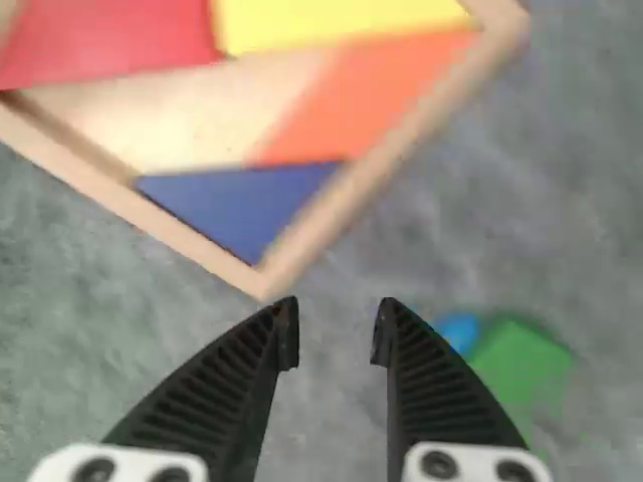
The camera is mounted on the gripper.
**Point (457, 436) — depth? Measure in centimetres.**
The camera is 8.2cm from point (457, 436).

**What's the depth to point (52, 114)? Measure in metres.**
I'd say 0.142m.

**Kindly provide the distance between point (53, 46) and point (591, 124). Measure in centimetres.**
I'd say 16.5cm.

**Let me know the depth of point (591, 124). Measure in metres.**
Estimated at 0.148m.

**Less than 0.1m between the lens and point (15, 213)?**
No

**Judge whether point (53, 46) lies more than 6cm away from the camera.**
Yes

